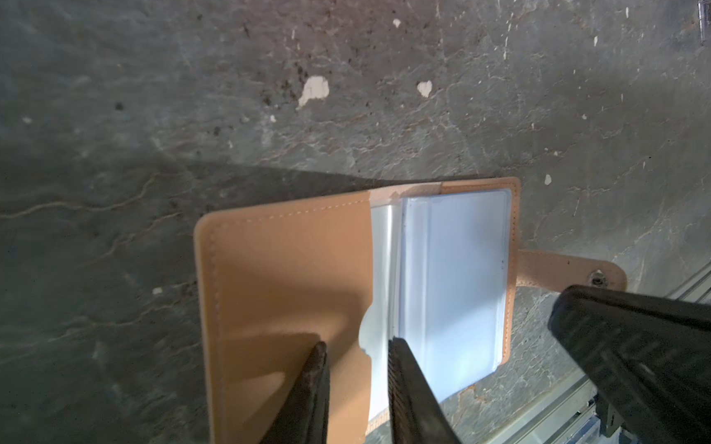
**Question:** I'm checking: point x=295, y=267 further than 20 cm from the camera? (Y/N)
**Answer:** N.

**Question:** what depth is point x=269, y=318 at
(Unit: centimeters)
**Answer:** 8.6 cm.

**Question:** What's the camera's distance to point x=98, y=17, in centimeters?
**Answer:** 6.9 cm.

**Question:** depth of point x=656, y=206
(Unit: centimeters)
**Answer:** 27.2 cm.

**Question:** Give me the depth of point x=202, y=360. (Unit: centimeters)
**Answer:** 9.6 cm.

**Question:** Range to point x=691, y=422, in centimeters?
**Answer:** 8.7 cm.

